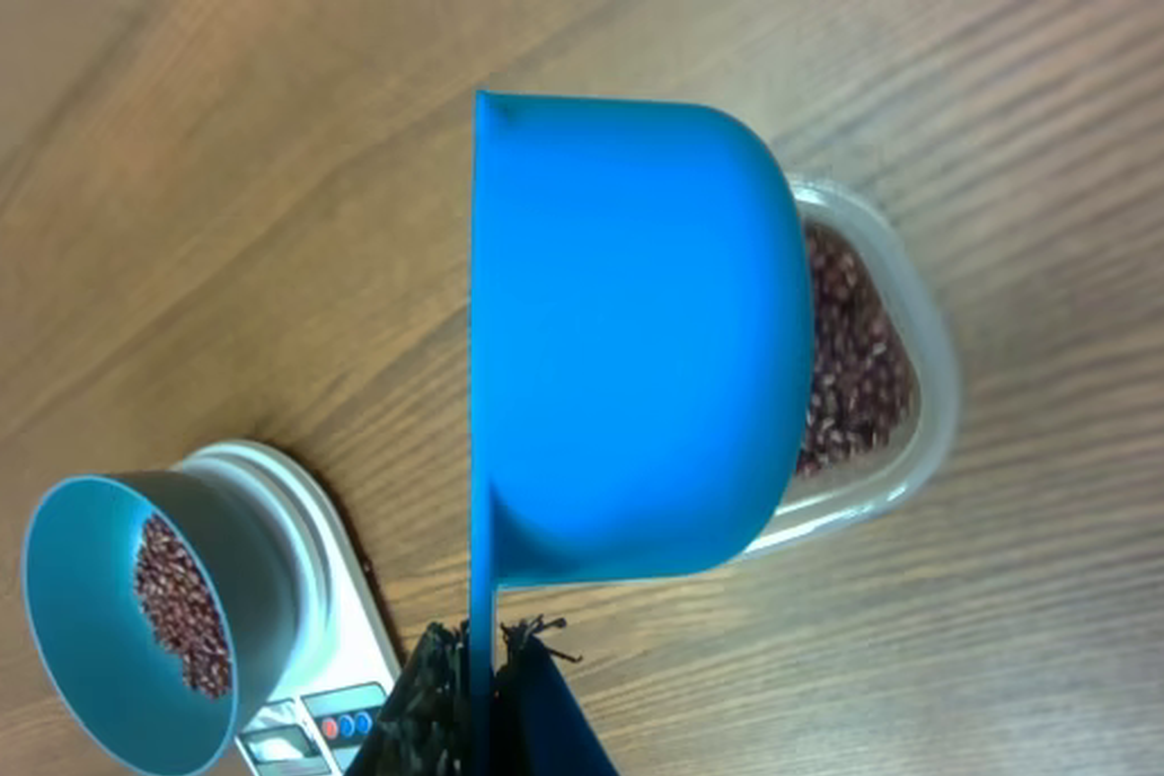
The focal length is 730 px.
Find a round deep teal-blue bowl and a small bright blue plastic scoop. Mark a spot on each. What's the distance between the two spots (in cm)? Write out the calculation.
Round deep teal-blue bowl: pixel (154, 722), depth ≈ 41.9 cm
Small bright blue plastic scoop: pixel (639, 267), depth ≈ 9.2 cm
Difference in the image plane ≈ 29.7 cm
Depth difference = 41.9 − 9.2 = 32.7 cm
Straight-line distance = √(difference in the image plane² + depth difference²) = √(29.7² + 32.7²) = 44.2 cm
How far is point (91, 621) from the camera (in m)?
0.438
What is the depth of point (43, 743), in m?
0.634
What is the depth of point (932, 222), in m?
0.272
